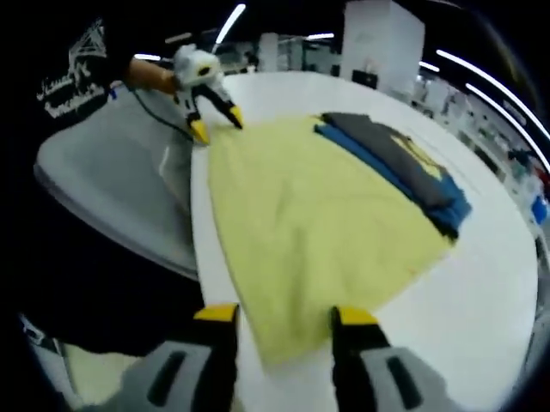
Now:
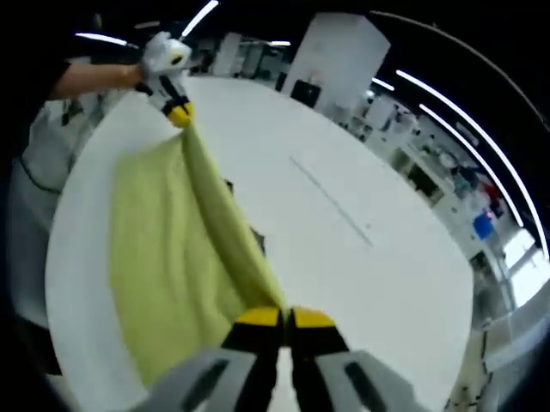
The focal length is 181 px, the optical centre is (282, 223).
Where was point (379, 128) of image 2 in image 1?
[440, 111]
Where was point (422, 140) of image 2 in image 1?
[477, 122]
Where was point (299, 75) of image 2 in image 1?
[353, 65]
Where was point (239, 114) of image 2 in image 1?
[344, 96]
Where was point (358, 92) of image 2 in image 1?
[412, 77]
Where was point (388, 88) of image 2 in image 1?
[434, 70]
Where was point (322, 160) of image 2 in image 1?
[425, 134]
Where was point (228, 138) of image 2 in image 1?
[358, 111]
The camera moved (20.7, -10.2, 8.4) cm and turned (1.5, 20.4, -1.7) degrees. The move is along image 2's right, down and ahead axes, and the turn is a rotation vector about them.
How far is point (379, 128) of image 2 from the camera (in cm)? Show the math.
In image 1: (440, 111)
Lens distortion: too large to triangulate
Estimated depth ≈ 181.9 cm
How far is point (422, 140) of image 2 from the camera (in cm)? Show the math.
In image 1: (477, 122)
Lens distortion: too large to triangulate
Estimated depth ≈ 373.0 cm
